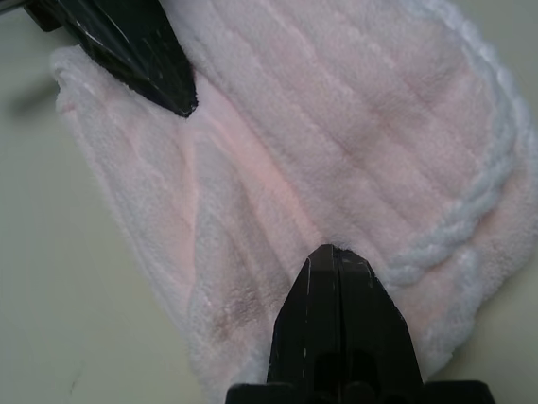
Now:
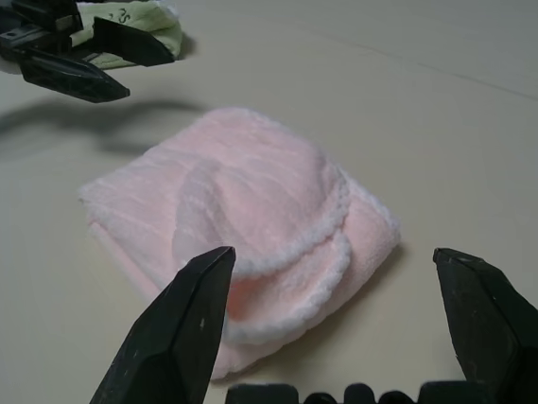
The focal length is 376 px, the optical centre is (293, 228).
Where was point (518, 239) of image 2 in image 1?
out of view
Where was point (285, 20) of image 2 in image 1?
out of view
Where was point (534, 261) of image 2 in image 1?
out of view
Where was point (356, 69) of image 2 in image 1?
out of view
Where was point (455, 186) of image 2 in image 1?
out of view
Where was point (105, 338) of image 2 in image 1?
[79, 322]
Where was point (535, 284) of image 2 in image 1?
out of view
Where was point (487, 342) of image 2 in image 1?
on the gripper
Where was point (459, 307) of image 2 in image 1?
on the gripper
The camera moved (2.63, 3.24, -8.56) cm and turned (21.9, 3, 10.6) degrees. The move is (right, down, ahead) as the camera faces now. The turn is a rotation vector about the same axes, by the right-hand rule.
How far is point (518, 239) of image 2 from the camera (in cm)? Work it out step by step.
Same point in image 1: out of view, so can't triangulate
Depth by eye ≈ 22.6 cm
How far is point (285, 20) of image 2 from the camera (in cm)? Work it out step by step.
Same point in image 1: out of view, so can't triangulate
Depth by eye ≈ 55.6 cm
